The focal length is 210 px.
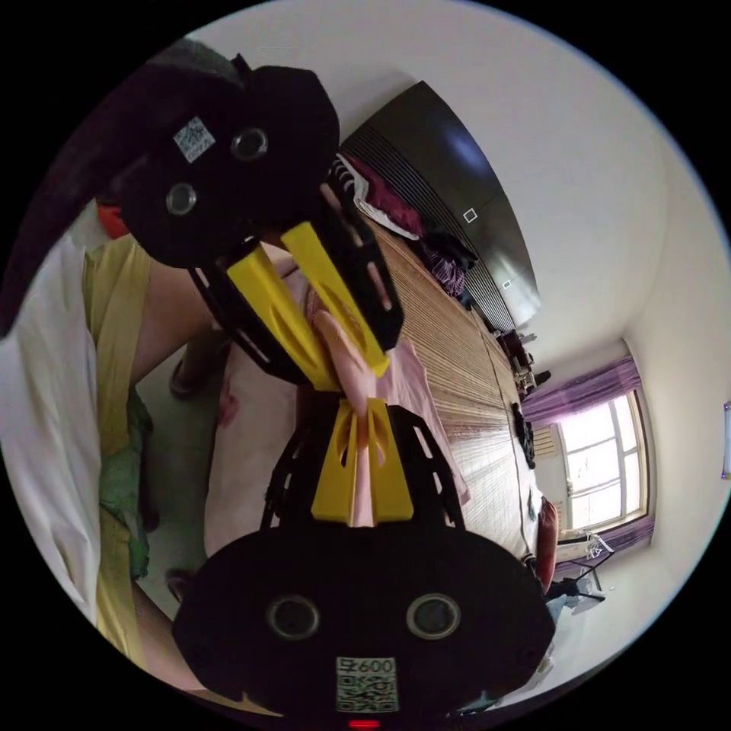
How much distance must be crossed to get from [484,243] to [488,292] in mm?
614

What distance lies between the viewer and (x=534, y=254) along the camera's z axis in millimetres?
1514

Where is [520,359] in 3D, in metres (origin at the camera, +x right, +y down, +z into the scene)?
(2.203, -0.204, 2.506)

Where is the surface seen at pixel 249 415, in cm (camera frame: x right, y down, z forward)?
(-16.8, 6.2, 29.4)

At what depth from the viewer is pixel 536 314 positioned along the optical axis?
2.29 meters

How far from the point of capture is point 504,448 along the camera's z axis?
0.95 metres

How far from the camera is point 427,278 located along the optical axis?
0.94m

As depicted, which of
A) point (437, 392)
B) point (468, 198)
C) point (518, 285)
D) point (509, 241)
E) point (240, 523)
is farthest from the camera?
point (518, 285)

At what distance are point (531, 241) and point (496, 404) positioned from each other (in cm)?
165.1

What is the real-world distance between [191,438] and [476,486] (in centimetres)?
108.5

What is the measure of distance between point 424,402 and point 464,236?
152.0 cm

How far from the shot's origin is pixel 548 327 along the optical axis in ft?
8.33

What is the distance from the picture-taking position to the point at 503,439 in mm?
976

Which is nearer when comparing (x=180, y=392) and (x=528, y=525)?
(x=180, y=392)

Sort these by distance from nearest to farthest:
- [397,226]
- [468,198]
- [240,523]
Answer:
[240,523]
[397,226]
[468,198]

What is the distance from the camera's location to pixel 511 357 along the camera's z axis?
248.4 centimetres

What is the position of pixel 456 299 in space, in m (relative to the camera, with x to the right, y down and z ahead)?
(0.581, -0.452, 1.198)

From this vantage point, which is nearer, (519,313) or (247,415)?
(247,415)

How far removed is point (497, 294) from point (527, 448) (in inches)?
59.16

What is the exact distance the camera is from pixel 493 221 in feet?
3.88

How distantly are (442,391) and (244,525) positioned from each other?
1.935 feet

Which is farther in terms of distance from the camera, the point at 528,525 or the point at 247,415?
the point at 528,525

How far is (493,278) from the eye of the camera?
5.536ft
